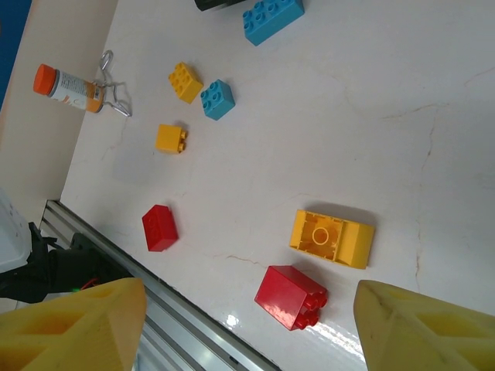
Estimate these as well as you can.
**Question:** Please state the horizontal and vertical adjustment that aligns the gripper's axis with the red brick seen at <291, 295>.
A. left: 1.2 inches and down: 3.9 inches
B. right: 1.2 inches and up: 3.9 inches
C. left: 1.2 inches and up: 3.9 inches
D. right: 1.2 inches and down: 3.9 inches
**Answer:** D.

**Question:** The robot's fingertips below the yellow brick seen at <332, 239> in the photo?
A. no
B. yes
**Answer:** B.

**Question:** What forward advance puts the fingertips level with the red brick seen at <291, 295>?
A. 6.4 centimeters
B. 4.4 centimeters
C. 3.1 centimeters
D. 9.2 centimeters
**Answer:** D.

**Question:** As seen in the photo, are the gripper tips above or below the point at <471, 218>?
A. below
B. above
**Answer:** A.

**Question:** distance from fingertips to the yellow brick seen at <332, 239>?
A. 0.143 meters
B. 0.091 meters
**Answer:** A.

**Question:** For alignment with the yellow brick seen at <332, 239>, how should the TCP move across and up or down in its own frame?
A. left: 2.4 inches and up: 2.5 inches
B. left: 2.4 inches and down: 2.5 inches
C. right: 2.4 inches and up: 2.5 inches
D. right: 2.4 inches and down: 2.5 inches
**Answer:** D.

